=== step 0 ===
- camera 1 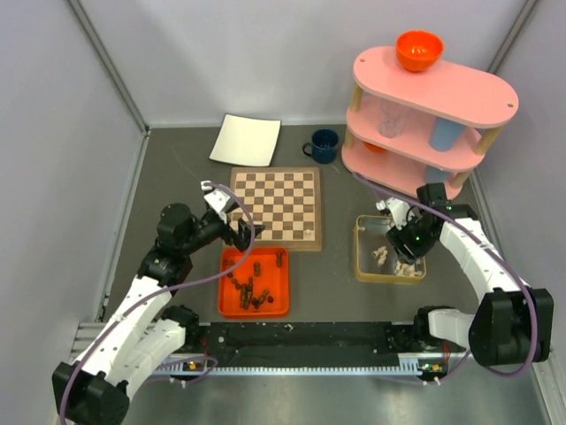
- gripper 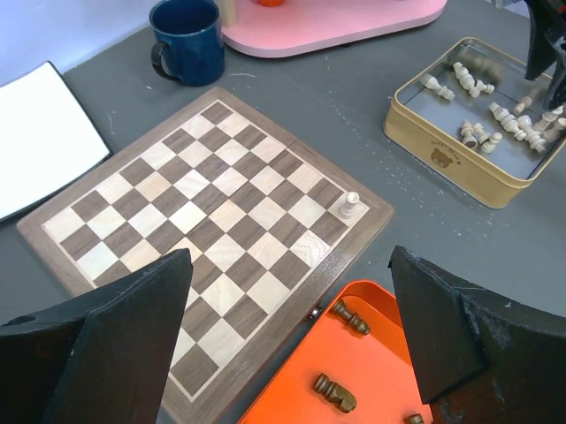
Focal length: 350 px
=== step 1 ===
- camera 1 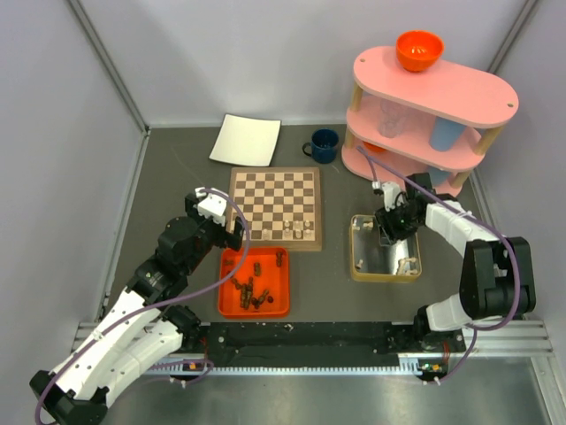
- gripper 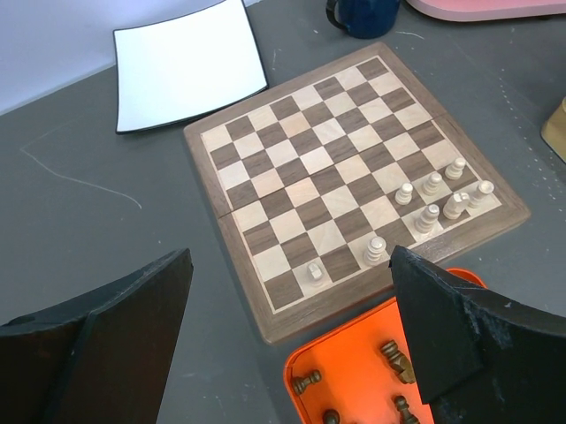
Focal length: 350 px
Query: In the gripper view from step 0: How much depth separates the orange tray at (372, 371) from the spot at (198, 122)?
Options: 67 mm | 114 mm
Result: 114 mm
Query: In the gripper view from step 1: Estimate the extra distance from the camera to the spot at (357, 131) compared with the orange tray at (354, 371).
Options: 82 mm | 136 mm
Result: 82 mm
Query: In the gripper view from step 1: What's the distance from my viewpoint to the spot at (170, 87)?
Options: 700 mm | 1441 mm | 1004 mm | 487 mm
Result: 487 mm
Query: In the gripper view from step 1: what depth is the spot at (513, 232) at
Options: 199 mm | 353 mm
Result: 353 mm
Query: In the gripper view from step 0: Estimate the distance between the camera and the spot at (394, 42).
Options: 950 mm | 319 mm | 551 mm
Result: 551 mm
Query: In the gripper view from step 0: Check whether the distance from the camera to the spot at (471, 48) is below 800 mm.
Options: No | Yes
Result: Yes
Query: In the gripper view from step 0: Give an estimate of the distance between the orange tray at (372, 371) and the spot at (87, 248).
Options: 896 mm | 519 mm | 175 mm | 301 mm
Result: 301 mm
